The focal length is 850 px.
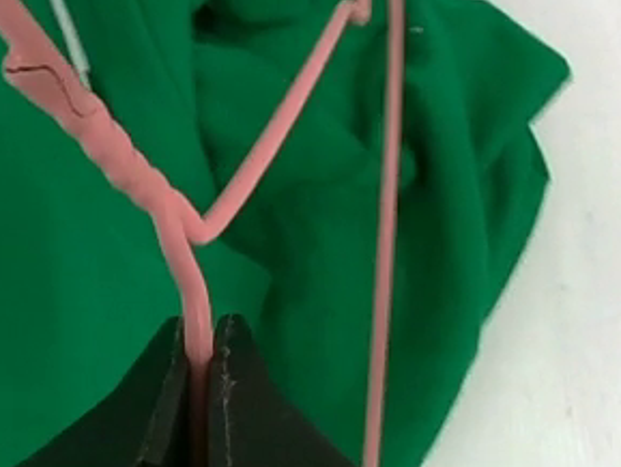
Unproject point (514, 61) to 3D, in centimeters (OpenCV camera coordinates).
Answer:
(7.7, -6.5, 32.9)

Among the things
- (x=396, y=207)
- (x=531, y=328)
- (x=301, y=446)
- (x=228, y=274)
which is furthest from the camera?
(x=531, y=328)

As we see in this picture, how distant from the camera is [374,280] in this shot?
311 mm

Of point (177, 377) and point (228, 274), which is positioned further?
point (228, 274)

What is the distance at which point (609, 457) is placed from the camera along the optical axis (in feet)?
1.190

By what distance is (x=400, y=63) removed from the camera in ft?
1.001

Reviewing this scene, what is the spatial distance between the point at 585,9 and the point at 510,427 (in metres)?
0.191

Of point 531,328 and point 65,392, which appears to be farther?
point 531,328

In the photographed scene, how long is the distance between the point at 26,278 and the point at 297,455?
198 mm

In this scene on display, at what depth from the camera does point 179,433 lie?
95mm

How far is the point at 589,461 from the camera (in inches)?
14.17

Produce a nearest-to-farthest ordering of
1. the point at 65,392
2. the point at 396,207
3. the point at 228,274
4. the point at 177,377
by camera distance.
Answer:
the point at 177,377 < the point at 65,392 < the point at 228,274 < the point at 396,207

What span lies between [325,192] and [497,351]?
10.7cm

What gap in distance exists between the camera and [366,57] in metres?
0.308

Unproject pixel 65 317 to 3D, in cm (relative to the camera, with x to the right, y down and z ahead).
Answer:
(-7.8, 2.7, 26.4)

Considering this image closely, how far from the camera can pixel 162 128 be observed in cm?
28.1

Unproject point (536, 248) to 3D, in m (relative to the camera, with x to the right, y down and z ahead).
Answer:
(0.095, 0.006, 0.369)

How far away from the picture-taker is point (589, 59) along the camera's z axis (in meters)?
0.394

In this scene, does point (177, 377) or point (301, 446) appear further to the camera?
point (177, 377)

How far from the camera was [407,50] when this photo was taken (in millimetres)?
308

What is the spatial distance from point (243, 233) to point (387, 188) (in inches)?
2.11

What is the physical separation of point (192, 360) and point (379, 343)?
7.73 inches
